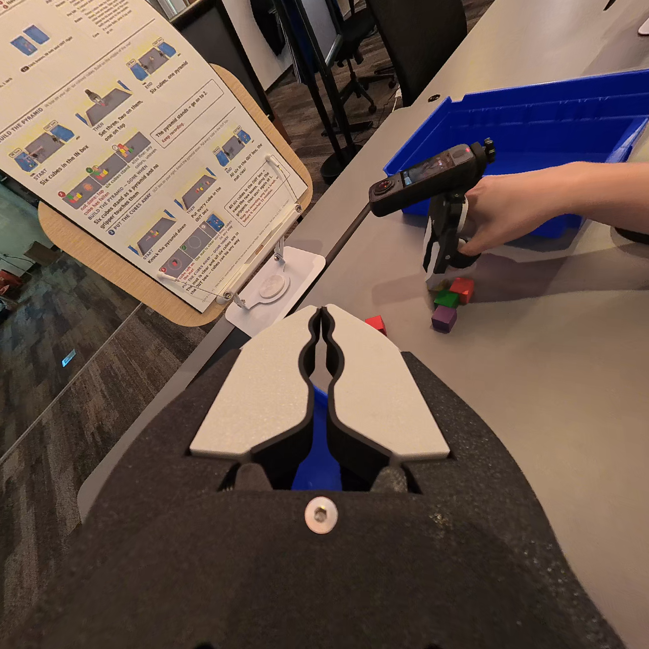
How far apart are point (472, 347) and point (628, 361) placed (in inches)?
5.77

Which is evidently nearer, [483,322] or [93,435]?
[483,322]

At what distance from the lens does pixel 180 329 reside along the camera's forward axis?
1997 millimetres

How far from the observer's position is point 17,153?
0.302 m

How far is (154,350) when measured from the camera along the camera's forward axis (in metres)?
2.004

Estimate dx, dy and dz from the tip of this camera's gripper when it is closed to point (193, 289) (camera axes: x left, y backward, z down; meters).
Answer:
(0.192, -0.257, -0.044)

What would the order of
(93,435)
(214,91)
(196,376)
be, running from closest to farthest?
(214,91), (196,376), (93,435)

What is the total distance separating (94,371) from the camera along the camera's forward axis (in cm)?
223.4

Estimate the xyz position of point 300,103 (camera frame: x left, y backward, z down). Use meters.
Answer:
(0.310, -3.494, -2.835)

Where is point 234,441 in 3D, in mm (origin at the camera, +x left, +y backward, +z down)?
(22, -66, 28)

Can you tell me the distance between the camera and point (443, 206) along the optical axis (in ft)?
1.017

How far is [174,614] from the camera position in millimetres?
38

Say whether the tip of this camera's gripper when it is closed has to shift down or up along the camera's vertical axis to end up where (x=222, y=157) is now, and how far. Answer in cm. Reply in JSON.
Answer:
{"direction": "up", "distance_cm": 24.0}

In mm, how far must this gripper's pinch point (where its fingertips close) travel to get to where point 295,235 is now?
576

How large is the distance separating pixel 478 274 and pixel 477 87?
2.202 feet

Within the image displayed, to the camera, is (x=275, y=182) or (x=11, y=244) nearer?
(x=275, y=182)

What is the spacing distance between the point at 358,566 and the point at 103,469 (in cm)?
69.4

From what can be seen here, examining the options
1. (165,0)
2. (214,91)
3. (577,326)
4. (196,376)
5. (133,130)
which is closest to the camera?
(577,326)

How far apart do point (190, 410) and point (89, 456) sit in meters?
2.322

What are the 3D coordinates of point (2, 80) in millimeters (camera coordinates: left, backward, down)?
(355, -301, -269)

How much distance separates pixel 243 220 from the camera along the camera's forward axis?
16.87 inches

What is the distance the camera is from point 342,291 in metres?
0.512

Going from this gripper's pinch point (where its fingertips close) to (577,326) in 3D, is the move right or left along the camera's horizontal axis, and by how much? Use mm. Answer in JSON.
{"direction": "right", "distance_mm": 303}

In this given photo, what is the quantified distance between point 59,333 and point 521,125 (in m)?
4.180

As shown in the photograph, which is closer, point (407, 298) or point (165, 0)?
point (407, 298)

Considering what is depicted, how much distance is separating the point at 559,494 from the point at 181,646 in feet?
1.149

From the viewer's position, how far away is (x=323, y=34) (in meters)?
0.788
